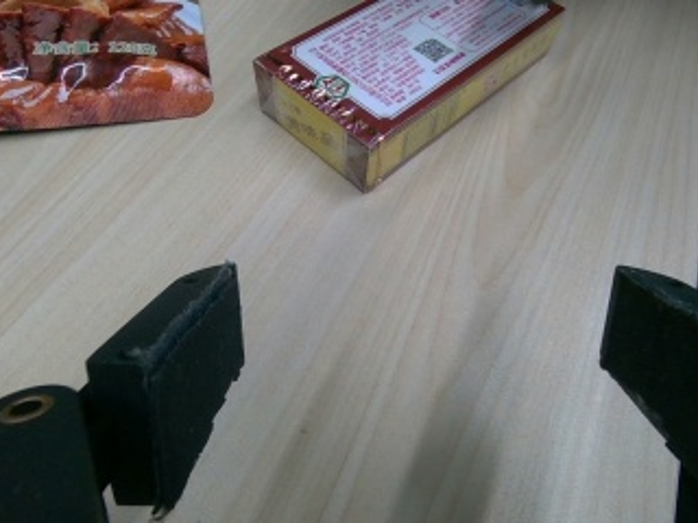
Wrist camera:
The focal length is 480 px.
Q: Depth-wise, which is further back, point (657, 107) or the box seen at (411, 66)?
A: Point (657, 107) is further away.
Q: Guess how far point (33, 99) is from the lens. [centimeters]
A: Point (33, 99) sits about 18.3 cm away.
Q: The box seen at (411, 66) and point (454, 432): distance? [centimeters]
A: About 12.5 cm, straight-line.
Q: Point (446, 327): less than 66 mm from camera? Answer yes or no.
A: no
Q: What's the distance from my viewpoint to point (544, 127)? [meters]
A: It's 0.190 m away.
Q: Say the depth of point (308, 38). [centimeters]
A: Point (308, 38) sits about 17.6 cm away.
